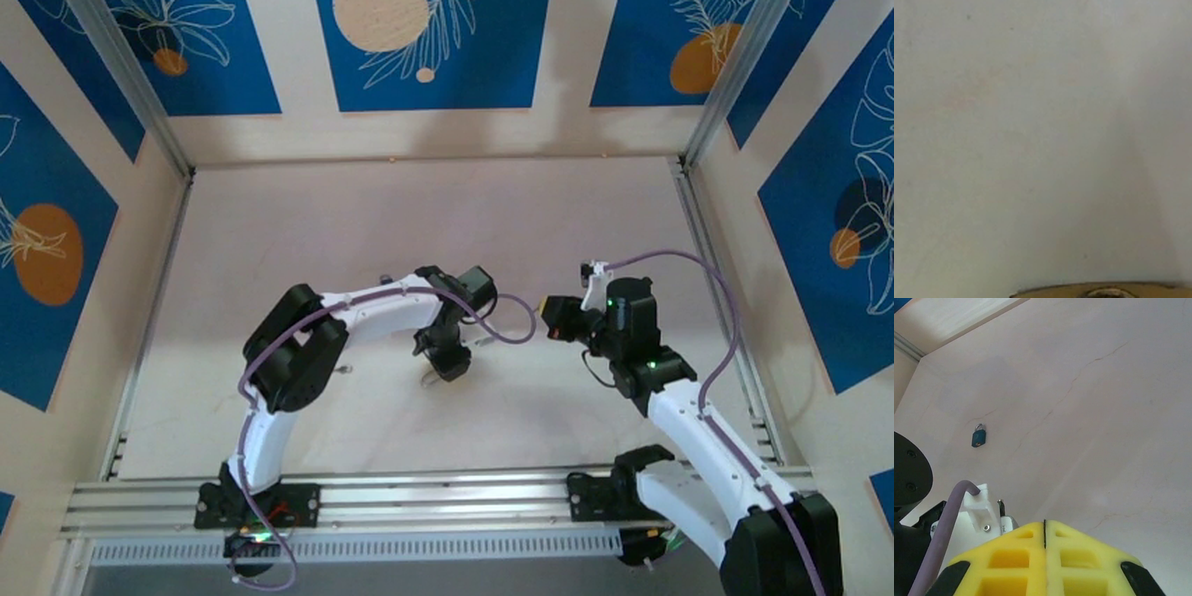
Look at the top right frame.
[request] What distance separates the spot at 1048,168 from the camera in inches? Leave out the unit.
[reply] 3.1
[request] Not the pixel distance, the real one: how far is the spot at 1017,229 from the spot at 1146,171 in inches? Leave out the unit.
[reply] 0.8
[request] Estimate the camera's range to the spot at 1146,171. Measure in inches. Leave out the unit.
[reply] 3.1
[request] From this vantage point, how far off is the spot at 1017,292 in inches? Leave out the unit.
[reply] 3.4
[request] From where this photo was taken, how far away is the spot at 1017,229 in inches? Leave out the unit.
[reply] 3.3
